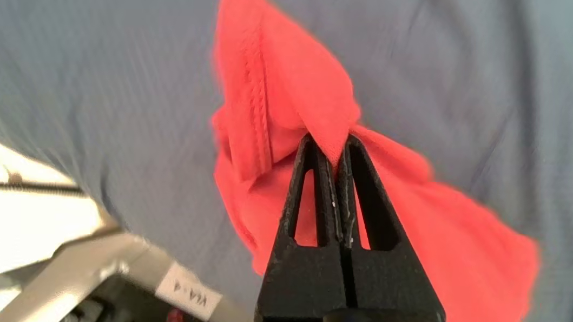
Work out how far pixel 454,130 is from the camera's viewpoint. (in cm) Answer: approx. 29.2cm
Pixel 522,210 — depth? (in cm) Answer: approx. 29.5cm
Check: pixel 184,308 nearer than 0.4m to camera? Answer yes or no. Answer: no
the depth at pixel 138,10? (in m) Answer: approx. 0.267m
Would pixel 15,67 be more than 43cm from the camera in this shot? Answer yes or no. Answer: no
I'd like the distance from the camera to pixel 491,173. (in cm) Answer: approx. 29.3cm
